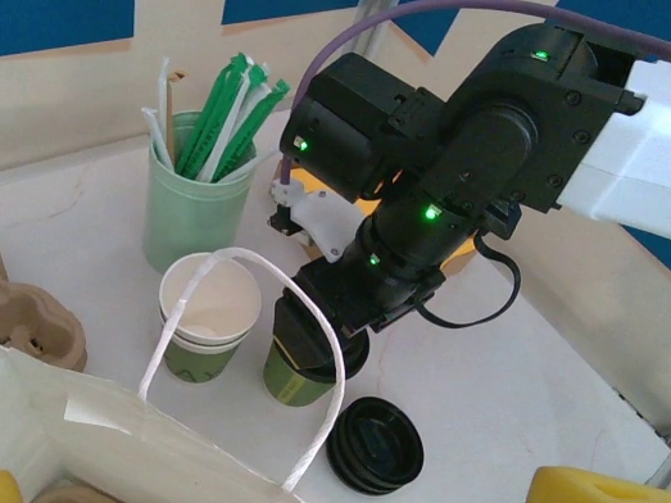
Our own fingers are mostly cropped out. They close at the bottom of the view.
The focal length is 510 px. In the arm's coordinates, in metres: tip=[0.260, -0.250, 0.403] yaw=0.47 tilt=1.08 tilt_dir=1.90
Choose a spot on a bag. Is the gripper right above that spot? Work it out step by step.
Bag: at (112, 449)
Spot straight below the gripper: below the image
Offset right in the image ~ -0.043 m
Offset up in the image ~ 0.079 m
Image right, in the arm's axes = (cos(yaw), sin(yaw)) = (cos(0.47), sin(0.47)) = (0.892, 0.453)
Image up, in the arm's axes = (-sin(yaw), cos(yaw)) = (-0.453, 0.892)
Move = offset right * image right + offset up * image up = -0.043 * (0.892, 0.453) + 0.079 * (-0.453, 0.892) = (-0.074, 0.051) m
Target = tip + move = (0.260, -0.250) + (-0.074, 0.051) = (0.186, -0.199) m
Distance to move = sqrt((-0.074)**2 + 0.051**2) = 0.090 m
Lined up (within 0.02 m)? 0.090 >= 0.02, so no
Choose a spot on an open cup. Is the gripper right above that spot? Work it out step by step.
Open cup: at (211, 309)
Spot straight below the gripper: below the image
Offset right in the image ~ 0.016 m
Offset up in the image ~ 0.222 m
Image right, in the arm's axes = (cos(yaw), sin(yaw)) = (cos(0.47), sin(0.47)) = (0.892, 0.453)
Image up, in the arm's axes = (-sin(yaw), cos(yaw)) = (-0.453, 0.892)
Move = offset right * image right + offset up * image up = 0.016 * (0.892, 0.453) + 0.222 * (-0.453, 0.892) = (-0.086, 0.205) m
Target = tip + move = (0.260, -0.250) + (-0.086, 0.205) = (0.174, -0.045) m
Distance to move = sqrt((-0.086)**2 + 0.205**2) = 0.222 m
Lined up (within 0.02 m)? 0.222 >= 0.02, so no
